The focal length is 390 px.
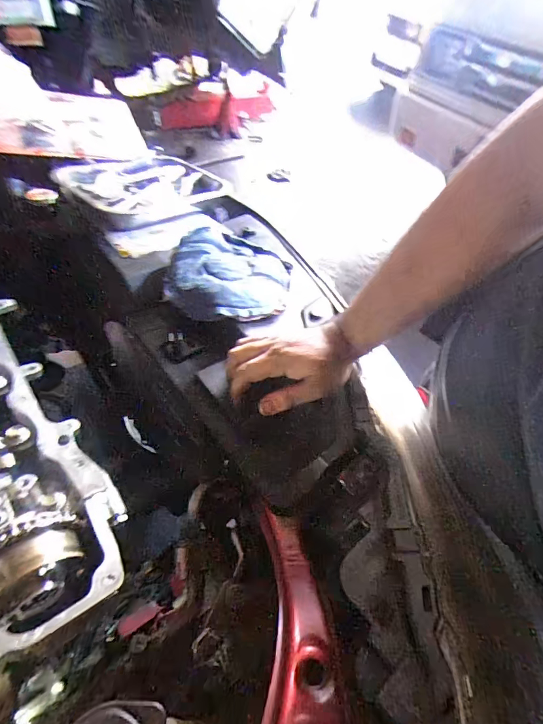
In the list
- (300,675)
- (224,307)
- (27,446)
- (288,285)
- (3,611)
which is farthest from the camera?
(288,285)

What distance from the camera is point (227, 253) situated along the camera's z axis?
1.833 ft

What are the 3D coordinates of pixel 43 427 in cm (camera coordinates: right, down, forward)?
(-22.5, 6.4, 38.4)

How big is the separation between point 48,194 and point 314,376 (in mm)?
569

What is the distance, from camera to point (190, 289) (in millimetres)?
499

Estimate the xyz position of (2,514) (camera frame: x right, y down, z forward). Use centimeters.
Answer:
(-21.2, 12.0, 30.8)

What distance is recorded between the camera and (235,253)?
22.35 inches

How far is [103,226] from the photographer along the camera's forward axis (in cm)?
57.9

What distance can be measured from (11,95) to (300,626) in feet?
3.113

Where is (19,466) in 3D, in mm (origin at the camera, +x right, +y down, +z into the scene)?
(-240, 100, 372)

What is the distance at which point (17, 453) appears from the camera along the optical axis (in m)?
0.378

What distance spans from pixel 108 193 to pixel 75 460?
18.10 inches

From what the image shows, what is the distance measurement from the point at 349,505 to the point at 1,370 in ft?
1.296

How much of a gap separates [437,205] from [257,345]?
0.702ft

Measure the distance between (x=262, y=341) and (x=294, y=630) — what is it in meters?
0.255

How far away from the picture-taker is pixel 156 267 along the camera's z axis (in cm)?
54.3

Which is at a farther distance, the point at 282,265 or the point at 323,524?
the point at 282,265

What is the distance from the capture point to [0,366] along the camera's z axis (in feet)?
1.430

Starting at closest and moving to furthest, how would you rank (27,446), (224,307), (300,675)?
(300,675) → (27,446) → (224,307)

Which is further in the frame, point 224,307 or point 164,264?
point 164,264

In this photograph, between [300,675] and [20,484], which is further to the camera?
[20,484]

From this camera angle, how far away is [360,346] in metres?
0.405

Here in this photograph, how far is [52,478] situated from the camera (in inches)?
15.03
